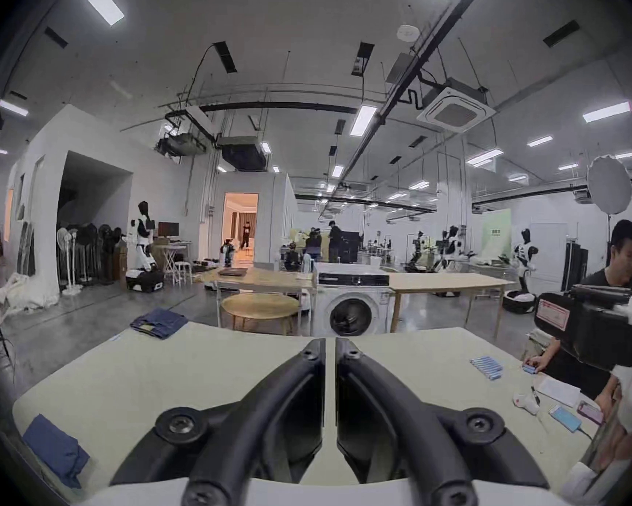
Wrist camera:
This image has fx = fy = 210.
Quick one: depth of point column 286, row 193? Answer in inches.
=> 252.0
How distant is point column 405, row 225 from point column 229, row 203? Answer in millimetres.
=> 6280
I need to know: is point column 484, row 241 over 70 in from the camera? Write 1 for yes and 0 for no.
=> 1
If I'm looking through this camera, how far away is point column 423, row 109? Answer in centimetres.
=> 253.0
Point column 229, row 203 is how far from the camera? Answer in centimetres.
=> 629.5
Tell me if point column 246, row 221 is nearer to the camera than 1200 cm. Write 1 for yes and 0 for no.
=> 1
